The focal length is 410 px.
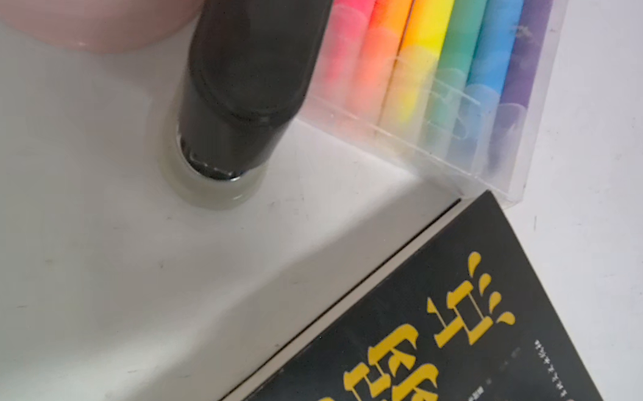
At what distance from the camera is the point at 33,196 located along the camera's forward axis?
0.410 ft

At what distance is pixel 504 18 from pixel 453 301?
10.9cm

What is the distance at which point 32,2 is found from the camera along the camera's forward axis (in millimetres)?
115

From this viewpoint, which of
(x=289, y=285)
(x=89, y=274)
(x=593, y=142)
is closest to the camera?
(x=89, y=274)

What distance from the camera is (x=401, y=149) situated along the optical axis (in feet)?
0.523

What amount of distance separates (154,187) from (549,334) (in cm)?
16.1

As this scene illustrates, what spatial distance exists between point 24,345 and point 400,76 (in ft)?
0.503

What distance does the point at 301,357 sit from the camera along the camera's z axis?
5.20 inches

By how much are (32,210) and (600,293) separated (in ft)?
0.759

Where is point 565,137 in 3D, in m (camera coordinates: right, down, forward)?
(0.109, -0.025, 0.197)

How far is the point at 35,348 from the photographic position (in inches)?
4.65

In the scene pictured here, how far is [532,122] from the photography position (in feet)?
0.586

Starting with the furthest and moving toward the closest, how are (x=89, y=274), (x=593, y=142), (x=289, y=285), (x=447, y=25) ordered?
(x=593, y=142) → (x=447, y=25) → (x=289, y=285) → (x=89, y=274)

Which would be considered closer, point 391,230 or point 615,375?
point 391,230

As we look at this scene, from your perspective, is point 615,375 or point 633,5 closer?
point 615,375

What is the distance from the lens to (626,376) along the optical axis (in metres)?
0.192

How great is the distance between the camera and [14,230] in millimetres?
122

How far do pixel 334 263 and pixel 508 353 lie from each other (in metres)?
0.075

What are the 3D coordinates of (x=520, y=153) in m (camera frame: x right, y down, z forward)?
(0.080, -0.017, 0.175)

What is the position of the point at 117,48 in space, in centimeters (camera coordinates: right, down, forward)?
(-6.8, -4.6, 13.6)

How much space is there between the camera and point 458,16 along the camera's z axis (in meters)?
0.172

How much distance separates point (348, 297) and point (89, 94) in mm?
111

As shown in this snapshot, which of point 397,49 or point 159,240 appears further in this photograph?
point 397,49
